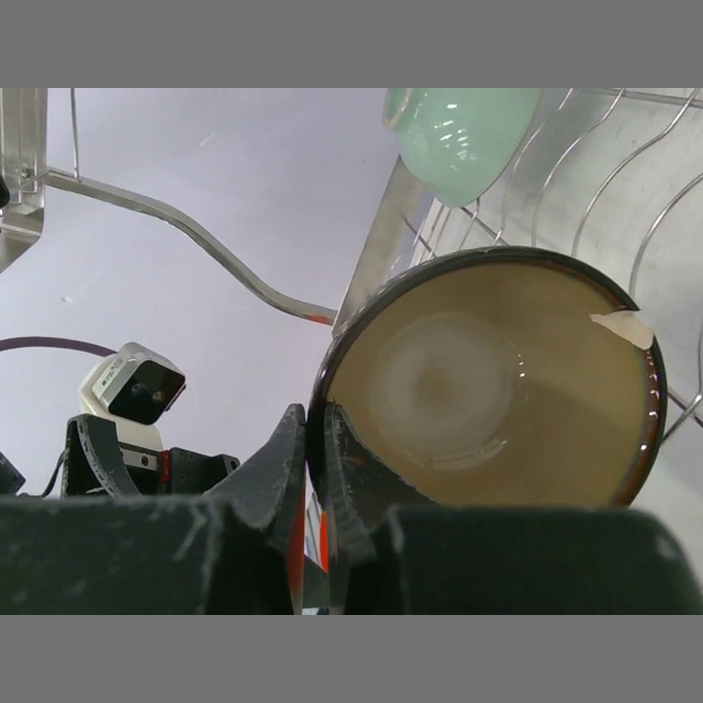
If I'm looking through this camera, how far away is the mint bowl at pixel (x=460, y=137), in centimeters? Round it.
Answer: 29
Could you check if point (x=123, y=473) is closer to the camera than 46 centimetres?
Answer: Yes
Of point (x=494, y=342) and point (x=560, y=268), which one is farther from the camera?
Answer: point (x=494, y=342)
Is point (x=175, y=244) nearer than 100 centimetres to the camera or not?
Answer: Yes
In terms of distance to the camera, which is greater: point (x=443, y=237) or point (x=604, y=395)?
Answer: point (x=443, y=237)
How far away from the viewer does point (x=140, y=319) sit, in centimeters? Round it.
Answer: 53
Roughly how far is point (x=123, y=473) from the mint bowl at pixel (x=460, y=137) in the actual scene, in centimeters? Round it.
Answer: 27
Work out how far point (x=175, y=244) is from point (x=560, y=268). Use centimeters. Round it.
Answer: 45
